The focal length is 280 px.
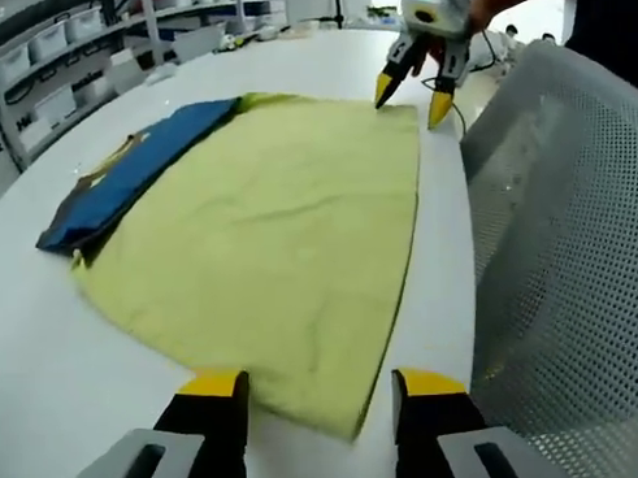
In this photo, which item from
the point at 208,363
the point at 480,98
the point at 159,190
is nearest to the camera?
the point at 208,363

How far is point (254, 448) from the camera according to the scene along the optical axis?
9.7 cm

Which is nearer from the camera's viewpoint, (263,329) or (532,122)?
(263,329)

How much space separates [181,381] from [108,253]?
0.141 metres

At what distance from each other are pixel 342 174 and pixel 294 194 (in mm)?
46

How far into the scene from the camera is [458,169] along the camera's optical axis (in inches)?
9.18

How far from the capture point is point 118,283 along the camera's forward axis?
0.539 feet

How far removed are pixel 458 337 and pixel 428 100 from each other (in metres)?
0.368

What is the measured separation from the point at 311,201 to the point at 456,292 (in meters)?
0.122

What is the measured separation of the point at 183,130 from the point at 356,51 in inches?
25.88

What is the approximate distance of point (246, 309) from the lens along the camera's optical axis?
0.487 ft

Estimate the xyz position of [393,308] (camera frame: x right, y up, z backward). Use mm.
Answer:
(40, -38, -144)

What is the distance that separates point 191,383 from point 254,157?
0.222m

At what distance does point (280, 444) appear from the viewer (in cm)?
9.8

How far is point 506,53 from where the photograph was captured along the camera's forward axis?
299.0 centimetres

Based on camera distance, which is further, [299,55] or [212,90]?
[299,55]

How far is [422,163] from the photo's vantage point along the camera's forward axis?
0.786ft

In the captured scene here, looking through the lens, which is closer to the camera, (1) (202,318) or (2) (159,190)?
(1) (202,318)

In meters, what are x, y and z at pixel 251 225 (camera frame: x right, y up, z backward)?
(-0.049, 0.010, -0.195)

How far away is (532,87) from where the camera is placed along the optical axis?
0.177 meters

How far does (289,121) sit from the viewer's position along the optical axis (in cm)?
31.9

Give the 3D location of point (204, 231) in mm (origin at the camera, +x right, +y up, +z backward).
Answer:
(-85, 6, -194)

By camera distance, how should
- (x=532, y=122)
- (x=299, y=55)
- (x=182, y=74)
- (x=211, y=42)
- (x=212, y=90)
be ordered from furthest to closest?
(x=211, y=42)
(x=182, y=74)
(x=299, y=55)
(x=212, y=90)
(x=532, y=122)
